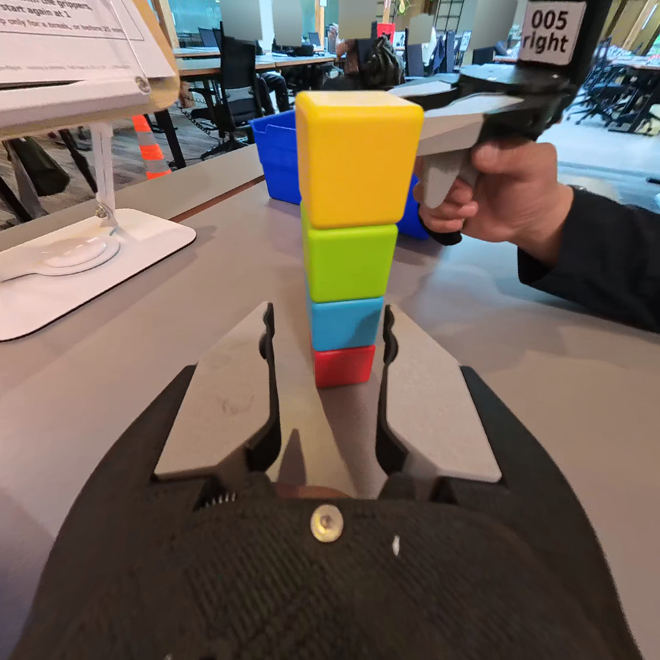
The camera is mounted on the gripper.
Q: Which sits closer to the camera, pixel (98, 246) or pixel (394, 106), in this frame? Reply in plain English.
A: Checking pixel (98, 246) against pixel (394, 106), the one with less depth is pixel (394, 106).
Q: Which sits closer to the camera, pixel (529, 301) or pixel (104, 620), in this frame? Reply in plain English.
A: Checking pixel (529, 301) against pixel (104, 620), the one with less depth is pixel (104, 620).
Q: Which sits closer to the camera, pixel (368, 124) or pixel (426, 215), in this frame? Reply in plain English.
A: Checking pixel (368, 124) against pixel (426, 215), the one with less depth is pixel (368, 124).
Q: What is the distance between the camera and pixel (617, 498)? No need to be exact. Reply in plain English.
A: Pixel (617, 498) sits 16 cm from the camera.
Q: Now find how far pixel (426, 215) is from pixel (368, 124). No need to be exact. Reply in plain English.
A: Going straight from pixel (368, 124) to pixel (426, 215) covers 17 cm.
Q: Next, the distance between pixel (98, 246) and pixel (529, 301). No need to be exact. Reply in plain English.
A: The vector from pixel (98, 246) to pixel (529, 301) has a length of 48 cm.
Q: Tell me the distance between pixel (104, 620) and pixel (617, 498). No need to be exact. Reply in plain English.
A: As the crow flies, pixel (104, 620) to pixel (617, 498) is 24 cm.
